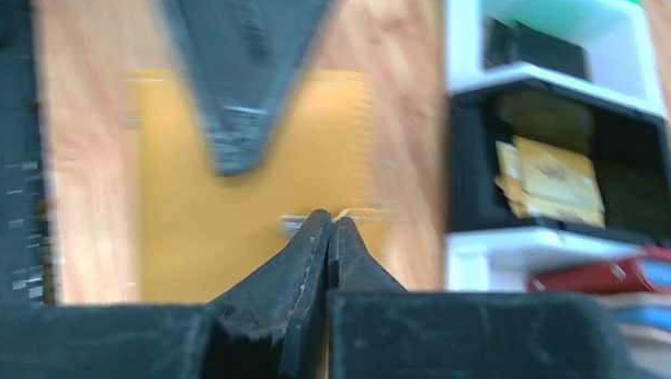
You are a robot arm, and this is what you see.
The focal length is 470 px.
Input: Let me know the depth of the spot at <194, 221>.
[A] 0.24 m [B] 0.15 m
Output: [B] 0.15 m
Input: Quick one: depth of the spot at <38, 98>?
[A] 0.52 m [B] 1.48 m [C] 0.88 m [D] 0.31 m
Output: [D] 0.31 m
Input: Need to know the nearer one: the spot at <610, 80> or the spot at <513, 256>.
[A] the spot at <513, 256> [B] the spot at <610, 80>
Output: [A] the spot at <513, 256>
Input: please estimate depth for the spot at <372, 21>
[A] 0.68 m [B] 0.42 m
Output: [B] 0.42 m
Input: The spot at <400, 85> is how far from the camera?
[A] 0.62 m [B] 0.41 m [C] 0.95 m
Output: [B] 0.41 m
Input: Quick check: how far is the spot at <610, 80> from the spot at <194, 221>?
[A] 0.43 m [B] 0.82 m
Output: [A] 0.43 m
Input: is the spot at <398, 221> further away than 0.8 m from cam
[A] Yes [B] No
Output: [B] No
